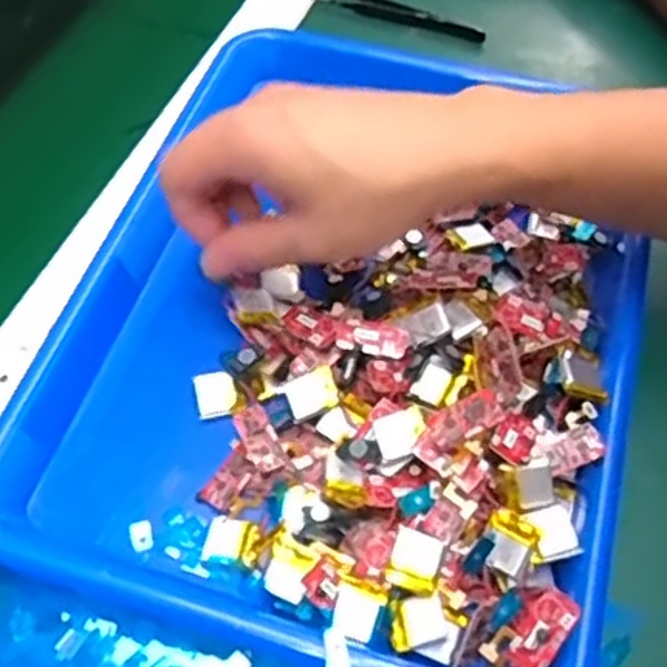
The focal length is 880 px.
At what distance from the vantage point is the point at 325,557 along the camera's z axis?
341 mm

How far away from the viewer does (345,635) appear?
0.328 metres

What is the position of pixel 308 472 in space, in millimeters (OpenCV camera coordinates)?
(-10, 58, 366)

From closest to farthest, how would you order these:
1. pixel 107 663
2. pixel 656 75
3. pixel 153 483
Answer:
pixel 107 663 → pixel 153 483 → pixel 656 75

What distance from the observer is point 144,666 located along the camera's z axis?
1.110 feet

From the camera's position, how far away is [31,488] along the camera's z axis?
0.362 metres

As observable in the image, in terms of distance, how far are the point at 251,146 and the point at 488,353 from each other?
0.134m

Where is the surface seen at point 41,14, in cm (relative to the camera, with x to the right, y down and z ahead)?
(-41.0, -44.7, 120.5)

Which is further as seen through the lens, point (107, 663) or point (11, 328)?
point (11, 328)

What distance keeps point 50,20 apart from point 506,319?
1.046 meters

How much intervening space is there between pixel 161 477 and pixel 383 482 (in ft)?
0.314

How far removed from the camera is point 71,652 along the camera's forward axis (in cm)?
34.0

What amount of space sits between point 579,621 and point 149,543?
169 mm

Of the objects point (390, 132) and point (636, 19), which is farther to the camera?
point (636, 19)

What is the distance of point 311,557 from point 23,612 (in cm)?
11.5

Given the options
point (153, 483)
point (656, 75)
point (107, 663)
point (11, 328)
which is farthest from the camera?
point (656, 75)

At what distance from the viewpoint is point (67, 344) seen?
0.388m

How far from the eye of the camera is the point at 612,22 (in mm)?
568

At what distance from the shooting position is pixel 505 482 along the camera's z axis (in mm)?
346

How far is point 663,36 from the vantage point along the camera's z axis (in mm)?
547

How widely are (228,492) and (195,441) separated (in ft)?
0.103

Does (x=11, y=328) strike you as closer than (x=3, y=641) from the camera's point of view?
No

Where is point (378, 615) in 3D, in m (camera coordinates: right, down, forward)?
(0.017, 0.105, 0.332)
